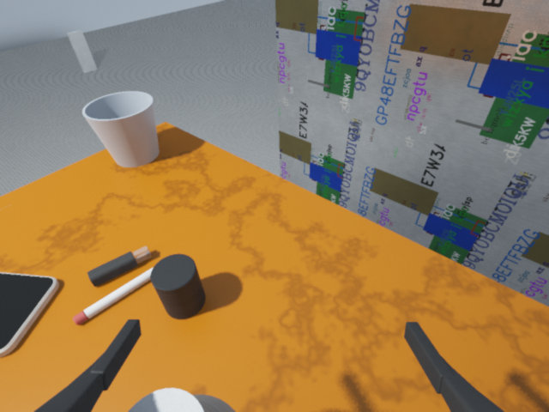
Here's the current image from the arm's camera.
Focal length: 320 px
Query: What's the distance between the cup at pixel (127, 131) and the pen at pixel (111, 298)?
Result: 21.9 cm
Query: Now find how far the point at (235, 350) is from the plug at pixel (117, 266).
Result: 14.1 cm
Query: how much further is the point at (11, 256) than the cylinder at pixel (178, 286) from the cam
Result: 8.9 cm
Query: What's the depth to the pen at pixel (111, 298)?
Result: 28.3 cm
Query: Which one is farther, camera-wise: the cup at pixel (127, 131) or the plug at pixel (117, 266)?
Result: The cup
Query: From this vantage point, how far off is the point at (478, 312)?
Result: 26.9 cm
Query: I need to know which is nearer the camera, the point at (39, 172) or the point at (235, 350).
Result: The point at (235, 350)
